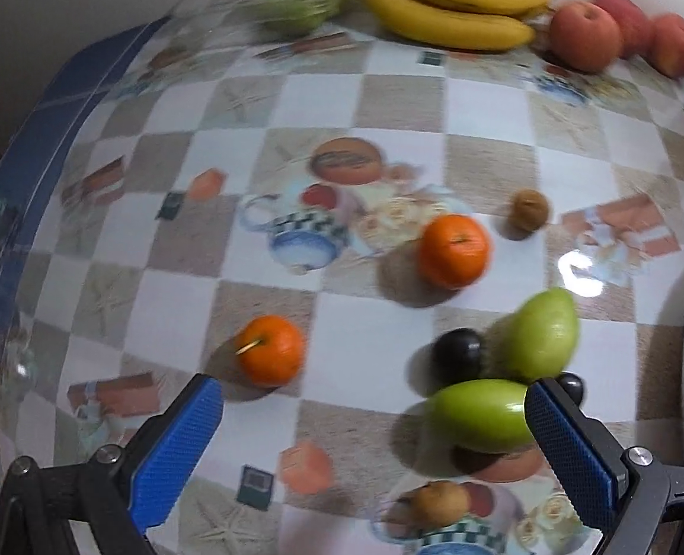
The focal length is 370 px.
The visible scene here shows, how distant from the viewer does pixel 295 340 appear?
7.11 inches

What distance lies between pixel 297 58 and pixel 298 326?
0.787ft

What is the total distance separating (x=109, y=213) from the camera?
0.856 ft

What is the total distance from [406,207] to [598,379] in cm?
15.8

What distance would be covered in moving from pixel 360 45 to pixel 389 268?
22.0 cm

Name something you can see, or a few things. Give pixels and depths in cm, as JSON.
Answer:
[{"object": "small orange", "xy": [271, 352], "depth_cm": 17.3}, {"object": "table", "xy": [405, 102], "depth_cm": 24.8}]

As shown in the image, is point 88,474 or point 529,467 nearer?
point 88,474

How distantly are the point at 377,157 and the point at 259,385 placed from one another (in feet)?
0.531

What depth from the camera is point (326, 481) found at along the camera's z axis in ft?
0.564

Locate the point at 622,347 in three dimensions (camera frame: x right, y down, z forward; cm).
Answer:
(16.7, 4.3, 16.8)

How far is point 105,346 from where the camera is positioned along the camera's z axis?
0.220 metres

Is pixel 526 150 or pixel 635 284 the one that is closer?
pixel 635 284

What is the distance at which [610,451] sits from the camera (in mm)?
62

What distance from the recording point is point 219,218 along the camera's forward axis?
239 mm

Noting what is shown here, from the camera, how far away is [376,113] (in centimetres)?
24.8

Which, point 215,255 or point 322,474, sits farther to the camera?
point 215,255

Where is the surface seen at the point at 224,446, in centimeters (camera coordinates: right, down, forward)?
(-6.9, 9.7, 18.6)

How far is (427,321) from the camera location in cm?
19.5
